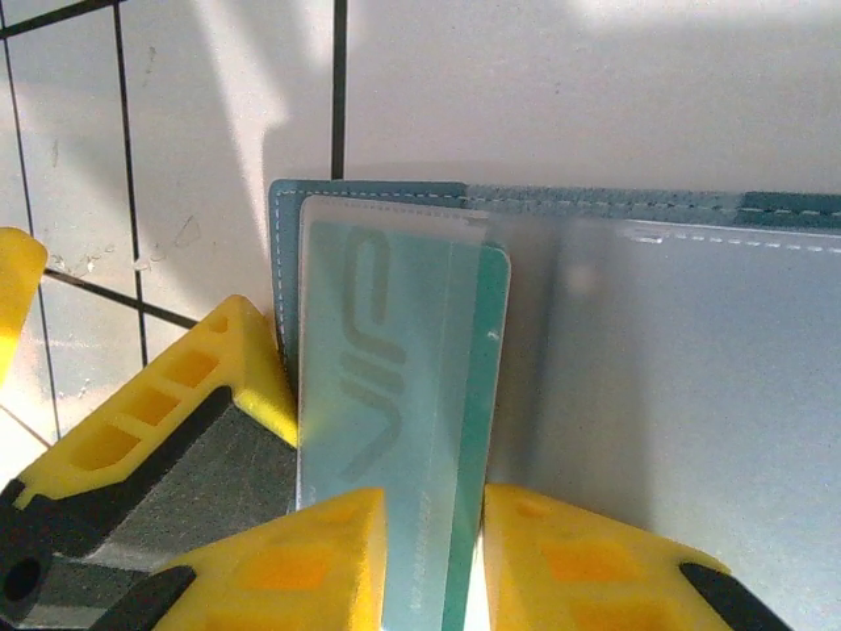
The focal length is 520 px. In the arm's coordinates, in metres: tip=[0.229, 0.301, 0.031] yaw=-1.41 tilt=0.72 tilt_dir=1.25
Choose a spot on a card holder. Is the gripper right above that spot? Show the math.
Card holder: at (631, 381)
Spot straight below the gripper: (443, 504)
Error right in the picture ≈ 0.028 m
Error up in the picture ≈ 0.025 m
Picture right, in the arm's axes = (cos(yaw), sin(yaw)) = (cos(-1.41), sin(-1.41)) = (0.160, -0.987)
Picture up, in the arm's axes = (-sin(yaw), cos(yaw)) = (0.987, 0.160)
Move = error right × picture right + error up × picture up = 0.028 × (0.160, -0.987) + 0.025 × (0.987, 0.160) = (0.029, -0.024) m
New position = tip + move = (0.229, 0.301) + (0.029, -0.024) = (0.258, 0.277) m
Length of the move = √(0.029² + (-0.024)²) = 0.038 m
Lined up (within 0.02 m)? 0.038 ≥ 0.02, so no
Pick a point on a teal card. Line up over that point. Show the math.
Teal card: at (394, 381)
Spot straight below the gripper: (443, 504)
Error right in the picture ≈ -0.011 m
Error up in the picture ≈ 0.022 m
Picture right, in the arm's axes = (cos(yaw), sin(yaw)) = (cos(-1.41), sin(-1.41)) = (0.160, -0.987)
Picture up, in the arm's axes = (-sin(yaw), cos(yaw)) = (0.987, 0.160)
Move = error right × picture right + error up × picture up = -0.011 × (0.160, -0.987) + 0.022 × (0.987, 0.160) = (0.020, 0.014) m
New position = tip + move = (0.229, 0.301) + (0.020, 0.014) = (0.249, 0.315) m
Length of the move = √(0.020² + 0.014²) = 0.024 m
Already lined up (within 0.02 m)? 0.024 ≥ 0.02, so no
